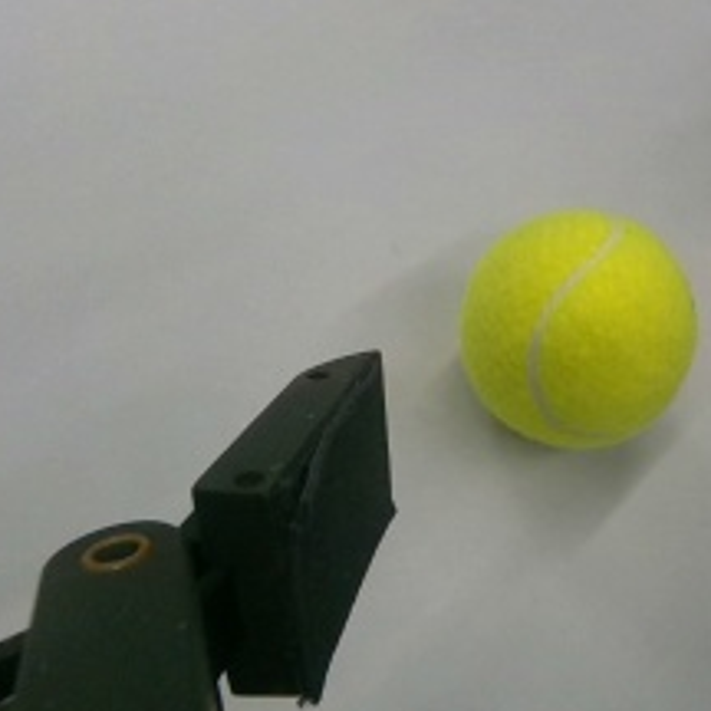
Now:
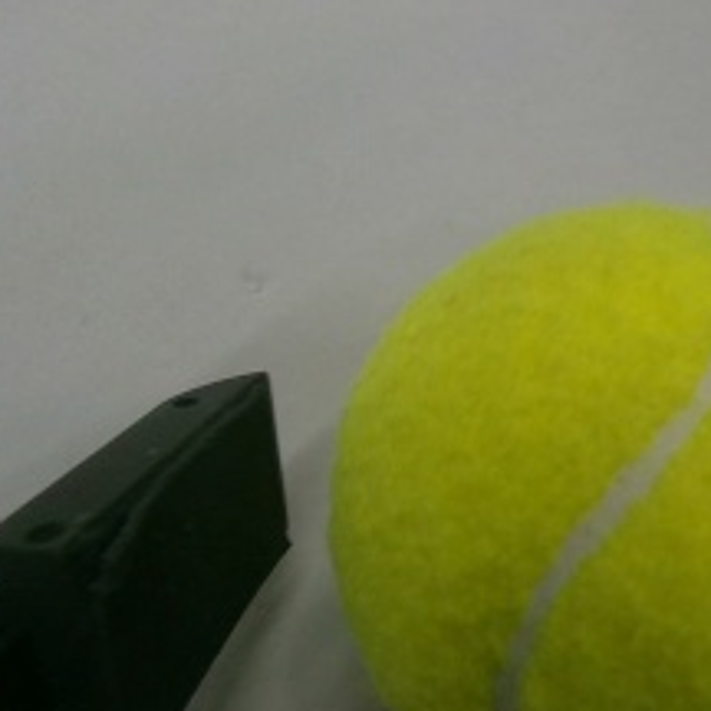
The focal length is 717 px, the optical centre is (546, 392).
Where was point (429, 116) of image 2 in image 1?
[476, 184]
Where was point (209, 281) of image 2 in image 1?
[372, 248]
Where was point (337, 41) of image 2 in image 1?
[429, 143]
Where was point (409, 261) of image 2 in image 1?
[467, 251]
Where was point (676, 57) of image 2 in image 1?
[605, 167]
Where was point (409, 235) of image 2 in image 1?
[467, 239]
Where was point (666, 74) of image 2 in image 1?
[599, 175]
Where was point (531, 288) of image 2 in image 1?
[546, 228]
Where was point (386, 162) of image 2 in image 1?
[455, 204]
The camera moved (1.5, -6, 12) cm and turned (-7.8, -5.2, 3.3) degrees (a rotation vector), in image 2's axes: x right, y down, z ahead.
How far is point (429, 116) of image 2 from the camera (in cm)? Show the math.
Same point in image 1: (476, 184)
Lens distortion: small
Corrected for the turn = (476, 184) rotated by (7.8, 5.2, -3.3) degrees = (524, 77)
Shift in x = 524 − 429 = 95 px
Pixels from centre = 524 − 546 = -22 px
Depth = (focal length × move right − pixels from centre × move ahead) / shift = (717 × 1.5 − (-22) × 12) / 95 = (1075.5 − (-264)) / 95 = 1339.5 / 95 = 14.1 cm
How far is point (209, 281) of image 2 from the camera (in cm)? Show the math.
Same point in image 1: (372, 248)
Lens distortion: small
Corrected for the turn = (372, 248) rotated by (7.8, 5.2, -3.3) degrees = (424, 155)
Shift in x = 424 − 209 = 215 px
Pixels from centre = 424 − 546 = -122 px
Depth = (focal length × move right − pixels from centre × move ahead) / shift = (717 × 1.5 − (-122) × 12) / 215 = (1075.5 − (-1464)) / 215 = 2539.5 / 215 = 11.8 cm
